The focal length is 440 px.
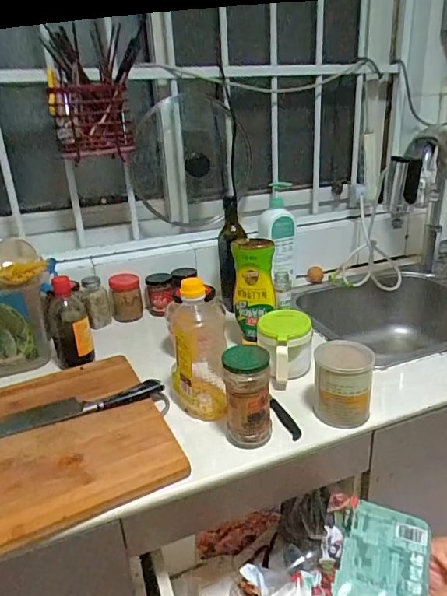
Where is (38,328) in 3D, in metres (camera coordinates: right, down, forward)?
(-0.357, 0.059, 0.841)

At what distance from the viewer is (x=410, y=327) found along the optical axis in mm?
1229

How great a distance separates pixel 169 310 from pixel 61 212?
0.442 m

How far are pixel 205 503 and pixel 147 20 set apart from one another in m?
1.011

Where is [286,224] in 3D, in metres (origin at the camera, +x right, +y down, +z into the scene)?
(0.159, -0.186, 1.102)

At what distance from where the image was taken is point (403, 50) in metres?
1.177

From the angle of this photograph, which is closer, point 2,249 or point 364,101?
point 2,249

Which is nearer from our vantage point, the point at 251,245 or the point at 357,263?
the point at 251,245

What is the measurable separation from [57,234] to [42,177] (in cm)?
13.9

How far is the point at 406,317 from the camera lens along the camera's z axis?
1.220 m

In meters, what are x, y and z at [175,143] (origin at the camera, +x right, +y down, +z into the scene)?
(-0.123, -0.398, 1.120)

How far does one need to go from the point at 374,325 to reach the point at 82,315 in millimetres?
794

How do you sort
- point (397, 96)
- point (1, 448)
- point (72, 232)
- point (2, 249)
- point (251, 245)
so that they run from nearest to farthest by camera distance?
point (1, 448), point (251, 245), point (2, 249), point (72, 232), point (397, 96)

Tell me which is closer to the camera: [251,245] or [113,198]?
[251,245]

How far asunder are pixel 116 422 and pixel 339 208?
0.951 meters

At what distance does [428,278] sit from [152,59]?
0.921 m

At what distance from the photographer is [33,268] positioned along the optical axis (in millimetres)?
722

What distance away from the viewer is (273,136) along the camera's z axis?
4.329ft

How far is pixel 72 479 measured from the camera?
1.833 ft

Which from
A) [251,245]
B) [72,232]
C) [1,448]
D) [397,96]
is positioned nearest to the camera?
[1,448]

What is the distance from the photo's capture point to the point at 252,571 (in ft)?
2.252

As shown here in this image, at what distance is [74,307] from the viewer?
33.65 inches

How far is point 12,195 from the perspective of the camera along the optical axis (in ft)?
3.291
